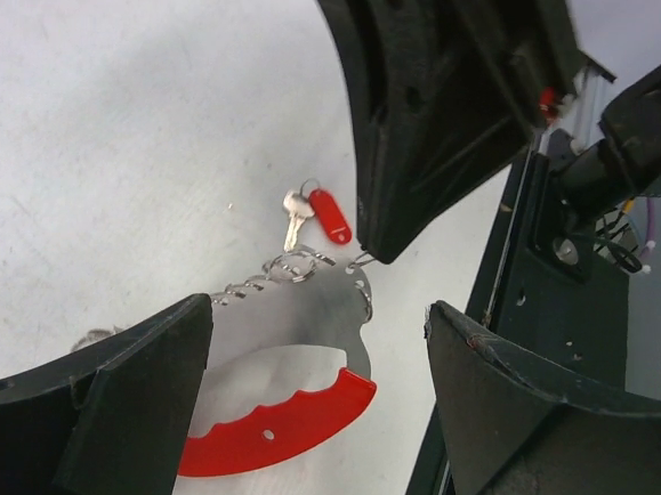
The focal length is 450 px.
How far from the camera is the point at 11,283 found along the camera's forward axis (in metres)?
0.243

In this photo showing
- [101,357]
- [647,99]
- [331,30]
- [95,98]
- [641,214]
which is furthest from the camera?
[641,214]

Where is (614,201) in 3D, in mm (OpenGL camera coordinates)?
(272, 44, -426)

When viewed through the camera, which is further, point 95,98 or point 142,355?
point 95,98

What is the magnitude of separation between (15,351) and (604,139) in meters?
0.480

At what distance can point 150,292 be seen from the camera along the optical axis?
0.269 m

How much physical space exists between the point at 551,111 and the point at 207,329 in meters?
0.144

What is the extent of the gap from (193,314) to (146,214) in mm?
184

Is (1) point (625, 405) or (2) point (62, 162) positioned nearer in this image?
(1) point (625, 405)

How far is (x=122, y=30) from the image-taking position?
13.90 inches

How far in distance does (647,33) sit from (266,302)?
26.28 inches

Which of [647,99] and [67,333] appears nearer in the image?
[67,333]

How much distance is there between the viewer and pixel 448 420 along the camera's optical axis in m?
0.118

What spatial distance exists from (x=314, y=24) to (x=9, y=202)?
0.321 m

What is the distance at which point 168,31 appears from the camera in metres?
0.370

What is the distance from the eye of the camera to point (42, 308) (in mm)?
243

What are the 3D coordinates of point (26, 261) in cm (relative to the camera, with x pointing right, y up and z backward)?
(-17.1, -0.8, -25.0)

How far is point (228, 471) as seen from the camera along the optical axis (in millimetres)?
230

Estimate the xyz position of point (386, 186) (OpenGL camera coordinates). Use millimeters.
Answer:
(21, 23, -172)

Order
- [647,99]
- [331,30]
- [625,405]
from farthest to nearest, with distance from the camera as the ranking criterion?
1. [647,99]
2. [331,30]
3. [625,405]

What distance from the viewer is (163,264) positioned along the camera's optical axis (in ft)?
0.917

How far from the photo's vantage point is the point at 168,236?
11.38 inches

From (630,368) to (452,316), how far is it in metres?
0.374
